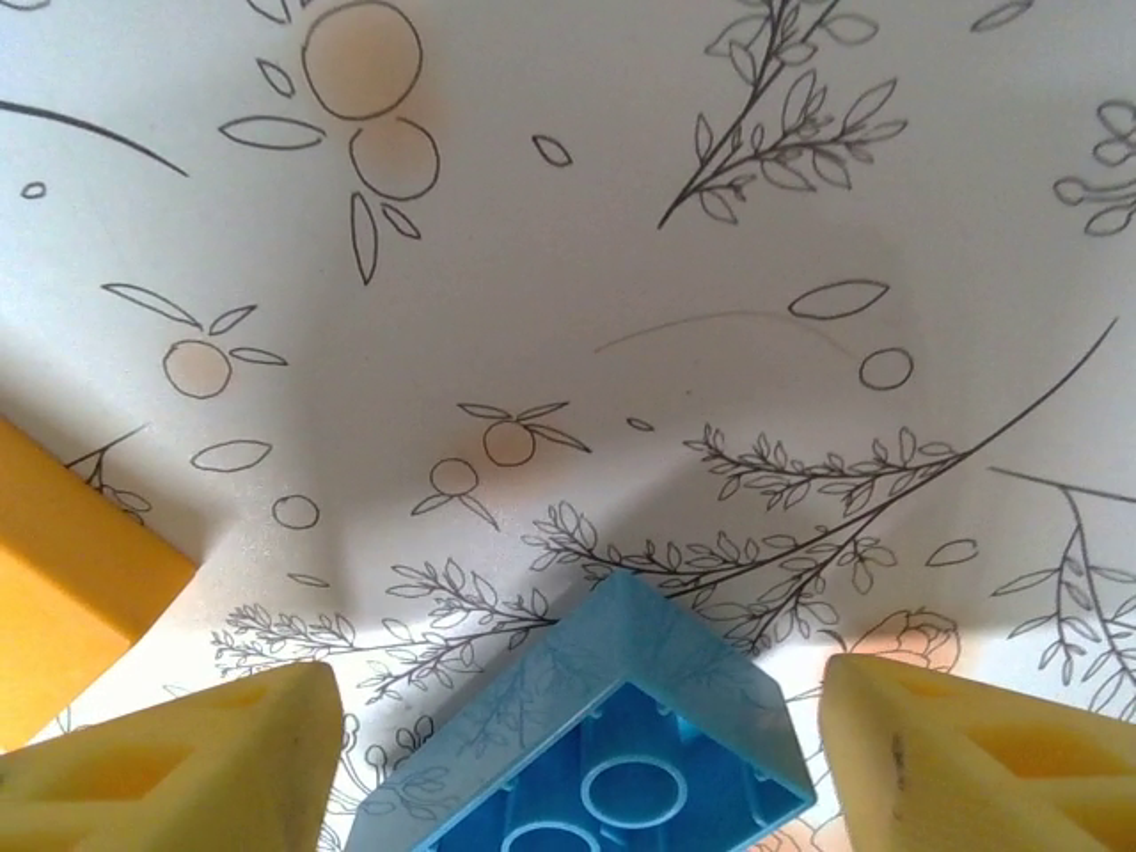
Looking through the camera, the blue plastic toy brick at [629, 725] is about 8.5 cm away.
